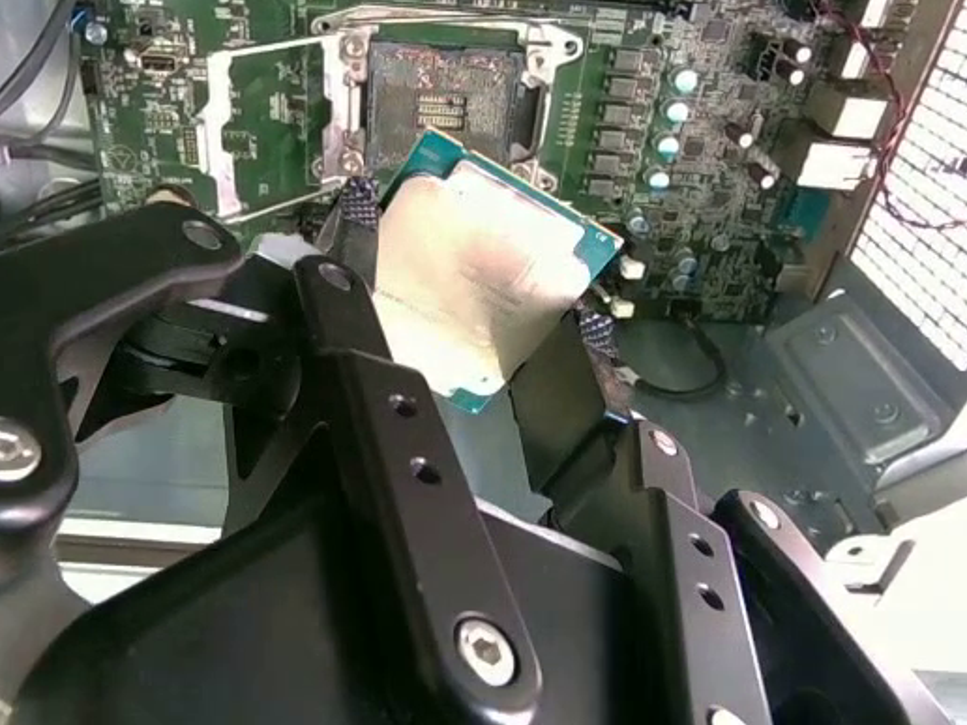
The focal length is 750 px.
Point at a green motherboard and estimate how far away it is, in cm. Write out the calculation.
Position in the image: (293, 32)
Endpoints: (90, 106), (801, 106)
Apparent size = 801 − 90 = 711 px
Actual size ≈ 28.4 cm
Distance from the camera = focal length × actual size / apparent size = 750 × 28.4 / 711 = 30.0 cm
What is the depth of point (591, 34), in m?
0.279
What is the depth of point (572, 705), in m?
0.070
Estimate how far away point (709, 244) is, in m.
0.328
